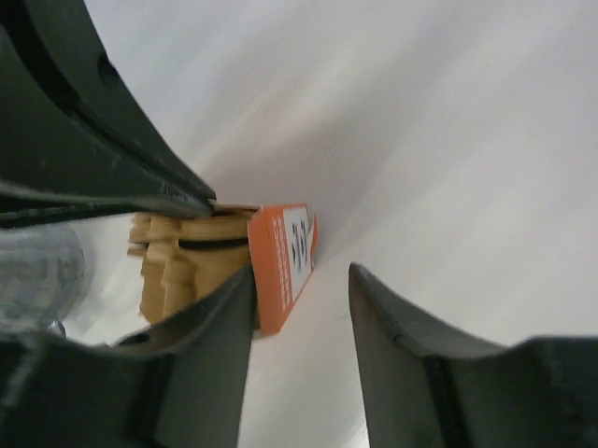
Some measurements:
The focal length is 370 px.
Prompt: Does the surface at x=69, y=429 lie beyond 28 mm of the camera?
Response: yes

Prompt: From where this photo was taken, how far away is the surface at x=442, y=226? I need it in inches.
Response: approximately 11.0 in

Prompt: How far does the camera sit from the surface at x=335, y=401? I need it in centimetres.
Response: approximately 27.4 cm

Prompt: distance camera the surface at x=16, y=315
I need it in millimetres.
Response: approximately 264 mm

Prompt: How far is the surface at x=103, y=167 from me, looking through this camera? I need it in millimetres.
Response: approximately 98 mm

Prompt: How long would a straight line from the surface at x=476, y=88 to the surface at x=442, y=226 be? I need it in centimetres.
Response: approximately 11.3 cm

